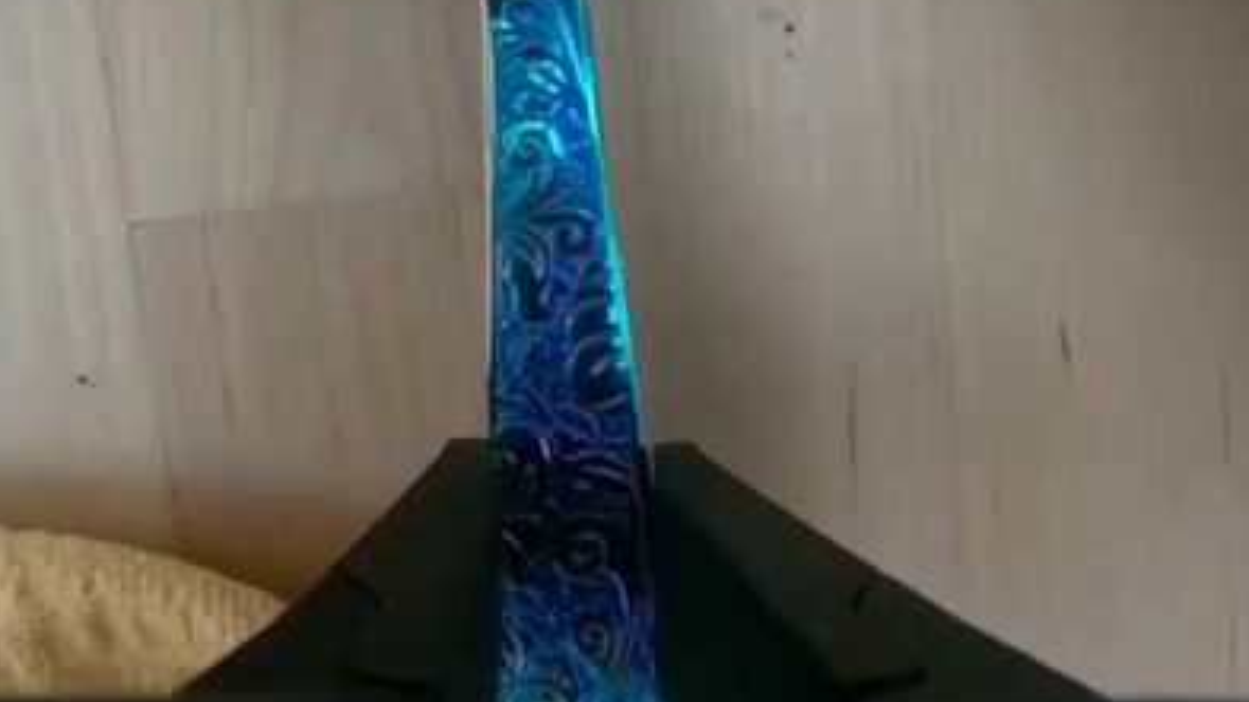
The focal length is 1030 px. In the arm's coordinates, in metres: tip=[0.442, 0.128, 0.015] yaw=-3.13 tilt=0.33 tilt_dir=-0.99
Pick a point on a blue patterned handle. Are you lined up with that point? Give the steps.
Blue patterned handle: pixel (580, 690)
Going straight down, the gripper lands at: (576, 498)
Offset right in the image ≈ 0.002 m
Offset up in the image ≈ -0.018 m
Image right, in the arm's axes = (cos(yaw), sin(yaw)) = (cos(-3.13), sin(-3.13)) = (-1.000, -0.012)
Image up, in the arm's axes = (-sin(yaw), cos(yaw)) = (0.012, -1.000)
Move = offset right · image right + offset up · image up = 0.002 · (-1.000, -0.012) + (-0.018) · (0.012, -1.000) = (-0.002, 0.018) m
New position = tip + move = (0.442, 0.128) + (-0.002, 0.018) = (0.440, 0.146) m
Length of the move = √((-0.002)² + 0.018²) = 0.018 m
Lined up (within 0.02 m)? 0.018 < 0.02, so yes
